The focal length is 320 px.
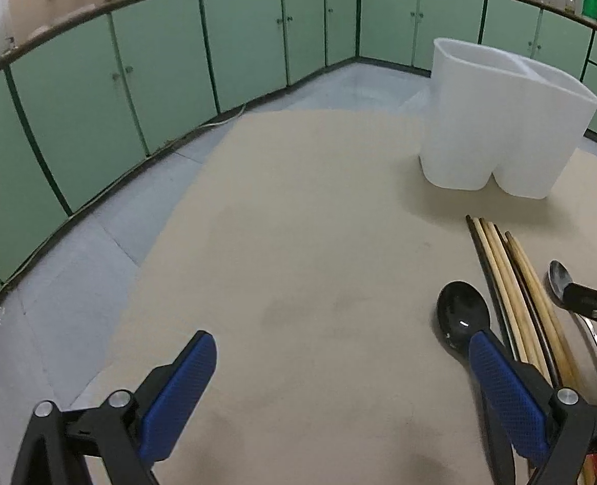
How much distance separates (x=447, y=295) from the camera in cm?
17.2

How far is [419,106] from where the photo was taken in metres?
1.539

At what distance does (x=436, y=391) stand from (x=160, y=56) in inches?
56.32

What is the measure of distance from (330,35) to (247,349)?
7.213 feet

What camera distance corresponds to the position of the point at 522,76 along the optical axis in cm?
15.6

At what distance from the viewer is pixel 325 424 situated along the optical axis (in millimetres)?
145

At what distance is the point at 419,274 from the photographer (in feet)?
0.663

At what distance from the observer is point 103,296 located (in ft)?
2.805

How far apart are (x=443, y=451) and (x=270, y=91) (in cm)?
184.6

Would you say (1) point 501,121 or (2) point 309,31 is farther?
(2) point 309,31

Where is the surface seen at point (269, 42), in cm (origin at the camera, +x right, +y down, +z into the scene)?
(-19.2, -107.9, 145.7)

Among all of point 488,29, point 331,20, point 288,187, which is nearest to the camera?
point 288,187

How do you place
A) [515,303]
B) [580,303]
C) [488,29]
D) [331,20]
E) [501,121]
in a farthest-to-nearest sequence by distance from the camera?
1. [331,20]
2. [488,29]
3. [501,121]
4. [515,303]
5. [580,303]

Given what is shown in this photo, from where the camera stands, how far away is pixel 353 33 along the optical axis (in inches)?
78.13

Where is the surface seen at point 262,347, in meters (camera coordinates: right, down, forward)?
(-0.023, 0.062, 0.179)

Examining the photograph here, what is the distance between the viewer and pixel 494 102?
179 mm

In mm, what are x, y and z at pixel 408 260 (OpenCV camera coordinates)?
(77, 13, 211)

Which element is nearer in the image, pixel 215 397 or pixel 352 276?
pixel 215 397

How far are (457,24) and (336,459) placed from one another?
2298 millimetres

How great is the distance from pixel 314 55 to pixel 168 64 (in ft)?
3.402

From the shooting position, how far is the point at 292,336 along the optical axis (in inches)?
7.19

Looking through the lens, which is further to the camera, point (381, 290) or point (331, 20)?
point (331, 20)

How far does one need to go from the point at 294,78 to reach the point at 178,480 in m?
1.975
